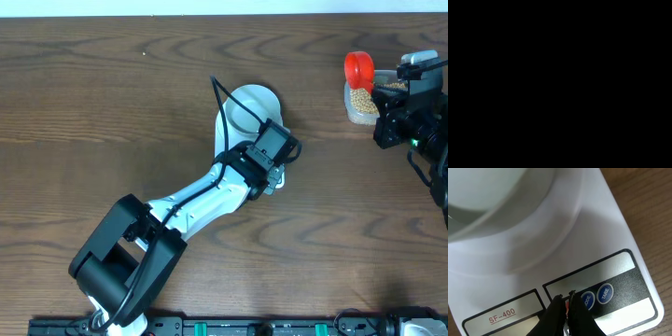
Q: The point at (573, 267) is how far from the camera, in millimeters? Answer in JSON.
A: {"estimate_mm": 109}
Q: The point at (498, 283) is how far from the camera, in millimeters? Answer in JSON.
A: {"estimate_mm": 118}
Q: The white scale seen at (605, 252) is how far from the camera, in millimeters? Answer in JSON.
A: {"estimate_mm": 106}
